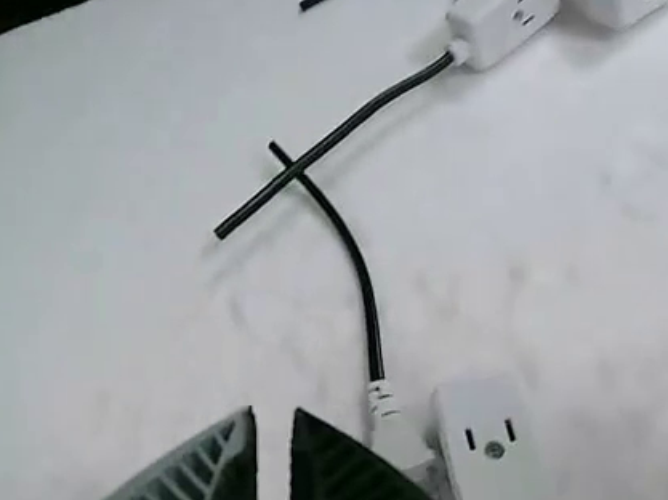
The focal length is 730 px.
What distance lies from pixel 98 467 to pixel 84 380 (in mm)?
33

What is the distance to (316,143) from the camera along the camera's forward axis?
28.6 cm

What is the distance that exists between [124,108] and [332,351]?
0.495 ft

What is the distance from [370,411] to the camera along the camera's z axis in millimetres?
226

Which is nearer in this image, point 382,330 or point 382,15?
point 382,330

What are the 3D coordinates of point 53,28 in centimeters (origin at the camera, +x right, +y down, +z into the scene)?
(-13.4, -10.6, 34.8)

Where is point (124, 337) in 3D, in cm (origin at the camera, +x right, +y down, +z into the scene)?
(-7.6, 3.1, 25.7)

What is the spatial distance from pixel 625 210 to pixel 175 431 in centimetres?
16.5

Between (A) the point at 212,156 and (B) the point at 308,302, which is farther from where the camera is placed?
(A) the point at 212,156

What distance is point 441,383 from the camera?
213 mm

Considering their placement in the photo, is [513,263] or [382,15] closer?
[513,263]

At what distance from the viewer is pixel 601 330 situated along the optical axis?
229 mm

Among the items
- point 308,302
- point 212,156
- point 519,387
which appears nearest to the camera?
point 519,387

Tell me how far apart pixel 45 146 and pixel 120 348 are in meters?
0.110

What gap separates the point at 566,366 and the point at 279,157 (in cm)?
12.8

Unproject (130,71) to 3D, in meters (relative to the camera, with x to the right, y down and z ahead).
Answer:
(-0.091, -0.080, 0.325)

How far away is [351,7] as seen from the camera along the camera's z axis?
0.319 meters

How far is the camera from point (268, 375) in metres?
0.239

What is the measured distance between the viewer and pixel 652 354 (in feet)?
0.731

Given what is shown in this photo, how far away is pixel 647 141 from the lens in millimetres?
260

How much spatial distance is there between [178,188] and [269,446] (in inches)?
4.47

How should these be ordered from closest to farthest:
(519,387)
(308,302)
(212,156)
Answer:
(519,387)
(308,302)
(212,156)

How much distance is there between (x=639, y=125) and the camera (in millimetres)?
264
